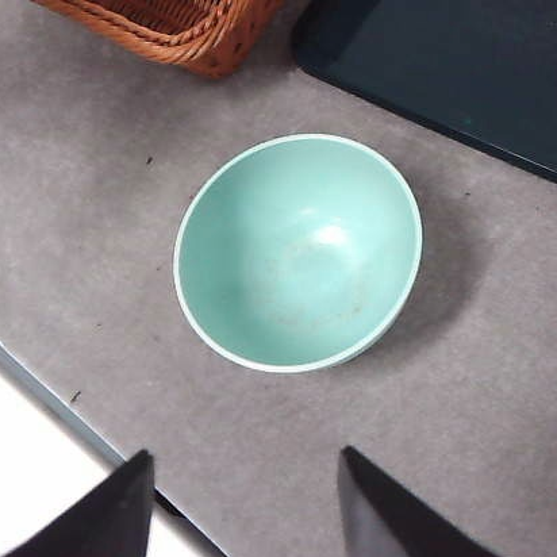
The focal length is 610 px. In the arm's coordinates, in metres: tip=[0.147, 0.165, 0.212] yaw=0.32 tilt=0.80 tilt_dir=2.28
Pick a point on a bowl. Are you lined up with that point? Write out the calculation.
Bowl: pixel (300, 239)
Where the gripper would land if lowered vertically: (387, 518)
Offset right in the image ≈ -0.035 m
Offset up in the image ≈ 0.149 m
Image right, in the arm's axes = (cos(yaw), sin(yaw)) = (cos(0.32), sin(0.32)) = (0.949, 0.315)
Image up, in the arm's axes = (-sin(yaw), cos(yaw)) = (-0.315, 0.949)
Move = offset right · image right + offset up · image up = -0.035 · (0.949, 0.315) + 0.149 · (-0.315, 0.949) = (-0.080, 0.130) m
Goal = tip + move = (0.147, 0.165) + (-0.080, 0.130) = (0.067, 0.295) m
Distance to move = √((-0.080)² + 0.130²) = 0.153 m
Lined up (within 0.02 m)? 0.153 ≥ 0.02, so no
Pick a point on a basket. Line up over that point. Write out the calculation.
Basket: pixel (207, 37)
Where the gripper would land if lowered vertically: (387, 518)
Offset right in the image ≈ -0.068 m
Offset up in the image ≈ 0.248 m
Image right, in the arm's axes = (cos(yaw), sin(yaw)) = (cos(0.32), sin(0.32)) = (0.949, 0.315)
Image up, in the arm's axes = (-sin(yaw), cos(yaw)) = (-0.315, 0.949)
Move = offset right · image right + offset up · image up = -0.068 · (0.949, 0.315) + 0.248 · (-0.315, 0.949) = (-0.143, 0.214) m
Goal = tip + move = (0.147, 0.165) + (-0.143, 0.214) = (0.004, 0.379) m
Distance to move = √((-0.143)² + 0.214²) = 0.257 m
Lined up already (within 0.02 m)? 0.257 ≥ 0.02, so no
